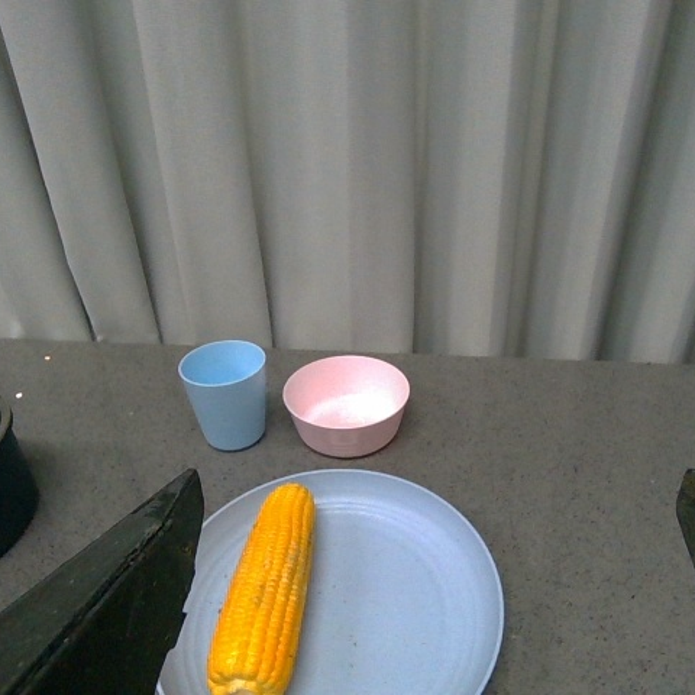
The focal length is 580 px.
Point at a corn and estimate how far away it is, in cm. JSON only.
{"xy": [254, 647], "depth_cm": 31.9}
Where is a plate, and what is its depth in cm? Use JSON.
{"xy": [404, 600], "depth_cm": 39.8}
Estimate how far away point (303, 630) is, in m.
0.377
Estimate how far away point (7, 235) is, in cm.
64.8
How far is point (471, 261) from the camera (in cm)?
64.6
